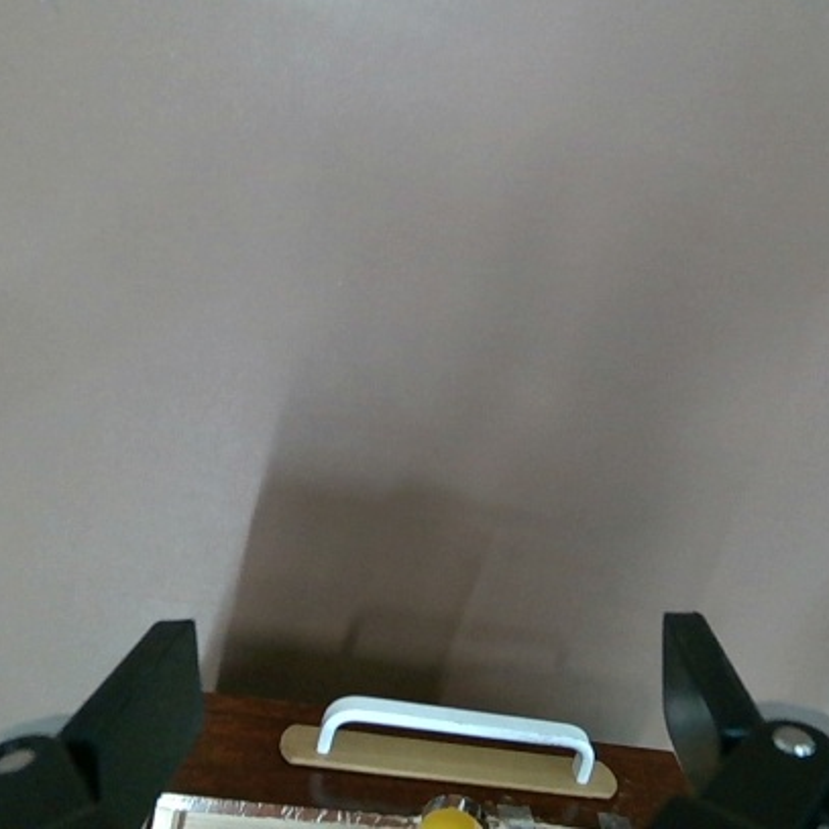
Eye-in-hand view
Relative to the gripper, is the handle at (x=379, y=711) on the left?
yep

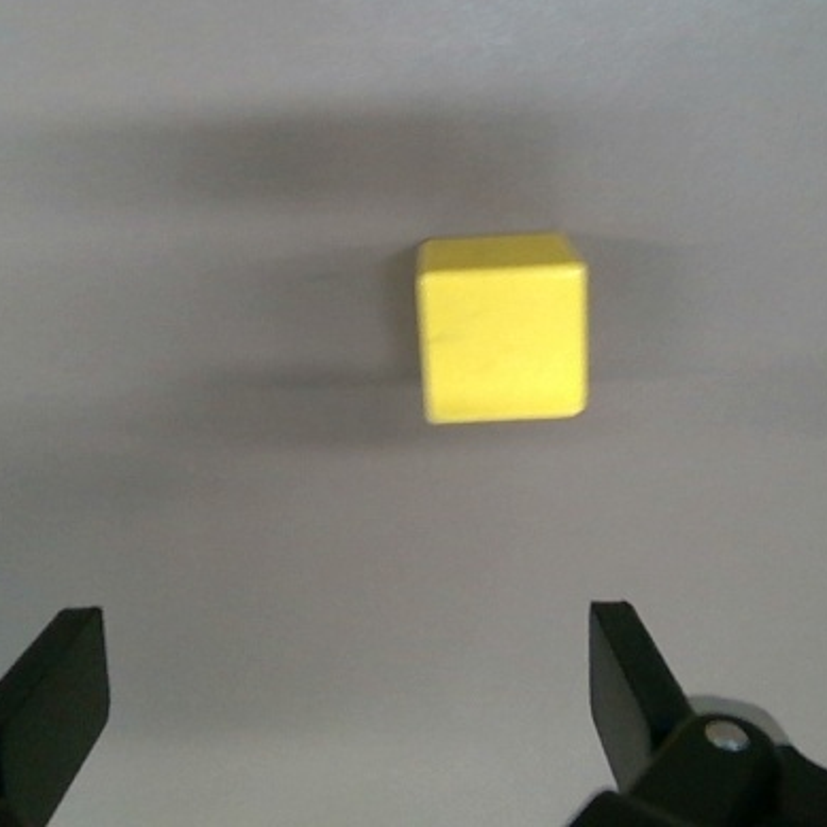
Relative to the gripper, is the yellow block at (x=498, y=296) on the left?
nope

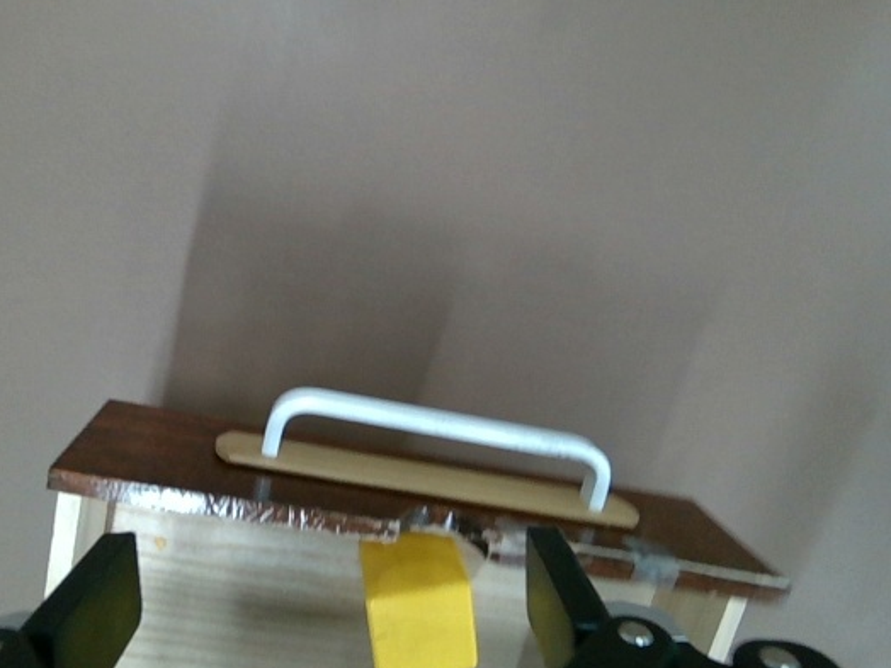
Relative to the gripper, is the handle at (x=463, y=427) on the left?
nope

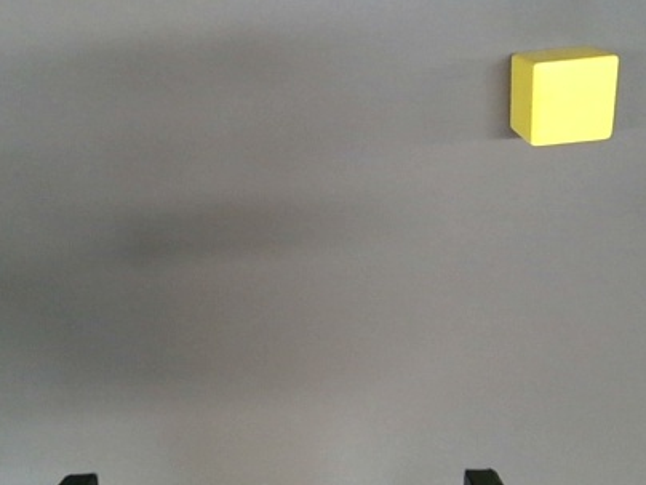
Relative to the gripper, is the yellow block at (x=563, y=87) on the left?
nope

